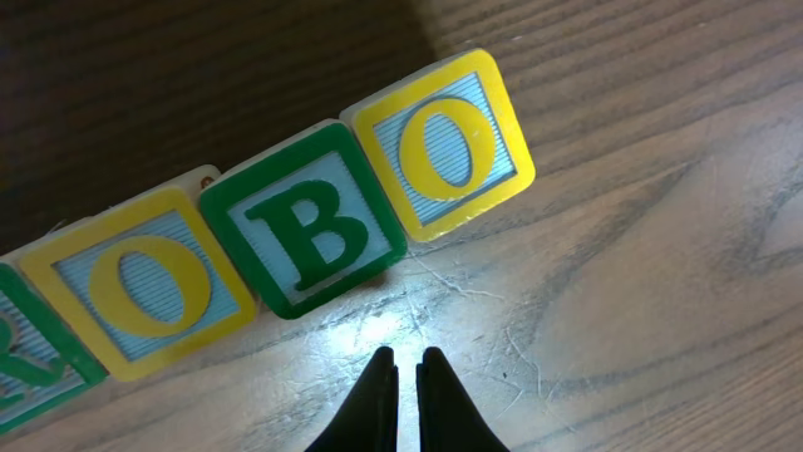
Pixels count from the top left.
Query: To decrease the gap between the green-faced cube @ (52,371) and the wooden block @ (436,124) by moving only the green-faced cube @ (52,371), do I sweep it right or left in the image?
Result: Right.
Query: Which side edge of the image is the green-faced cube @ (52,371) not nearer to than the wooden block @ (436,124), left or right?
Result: Right.
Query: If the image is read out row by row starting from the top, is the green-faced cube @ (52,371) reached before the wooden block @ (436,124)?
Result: No.
